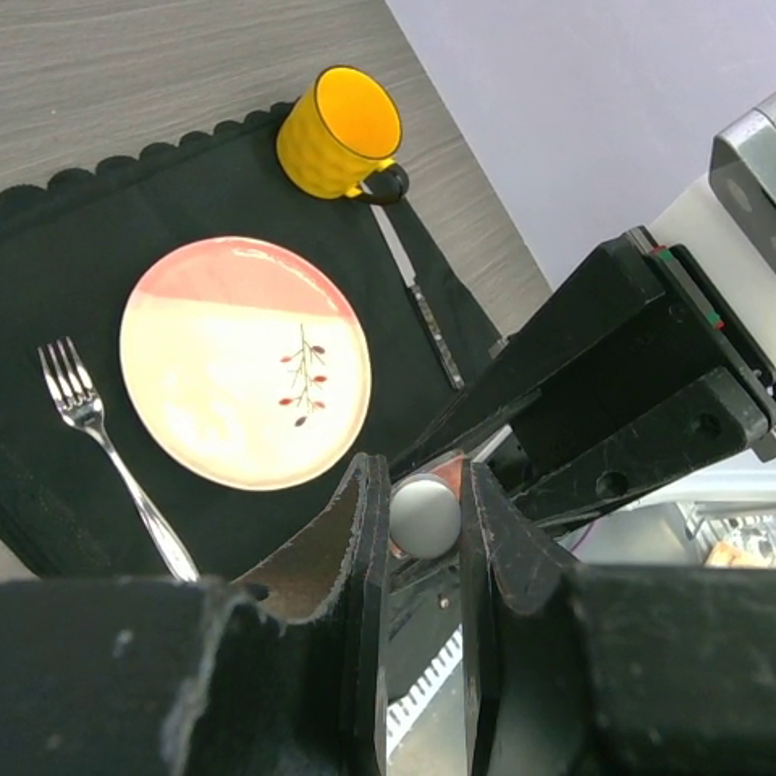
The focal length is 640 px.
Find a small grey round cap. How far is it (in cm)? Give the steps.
Location: (425, 508)
Edges: (425, 474), (425, 558)
Apparent size = 558 - 474 = 84 px
True size ≈ 1.7 cm
Distance = focal length * true size / apparent size = 640 * 1.7 / 84 = 13.0 cm
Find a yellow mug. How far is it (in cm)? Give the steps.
Location: (338, 136)
Edges: (342, 67), (342, 196)
Apparent size = 196 - 67 = 129 px
True size ≈ 10.9 cm
Distance = focal length * true size / apparent size = 640 * 10.9 / 129 = 54.1 cm
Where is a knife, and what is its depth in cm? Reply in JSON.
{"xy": [382, 219], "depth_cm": 64.3}
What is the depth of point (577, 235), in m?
0.78
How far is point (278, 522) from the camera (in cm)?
49.8
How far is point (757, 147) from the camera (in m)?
0.14
